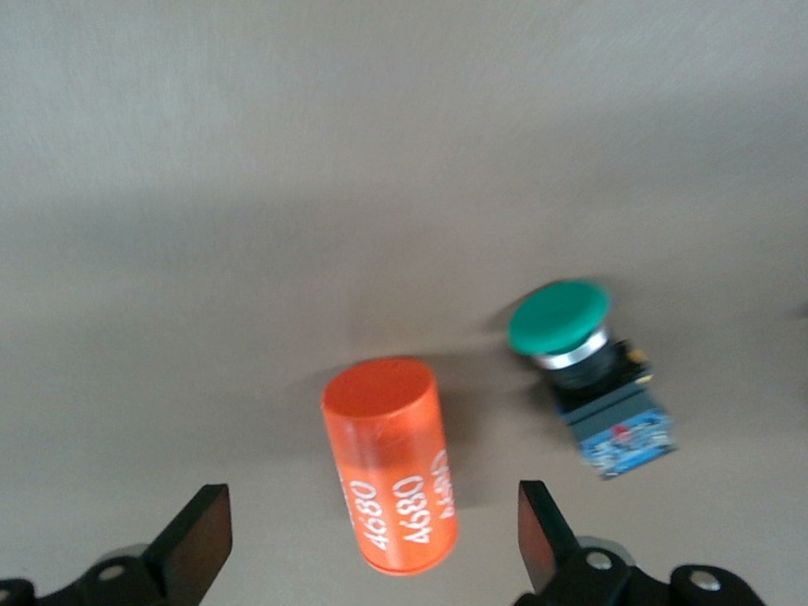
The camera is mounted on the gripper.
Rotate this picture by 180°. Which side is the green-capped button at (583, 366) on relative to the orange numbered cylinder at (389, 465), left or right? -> left
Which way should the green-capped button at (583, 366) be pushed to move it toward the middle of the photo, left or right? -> left
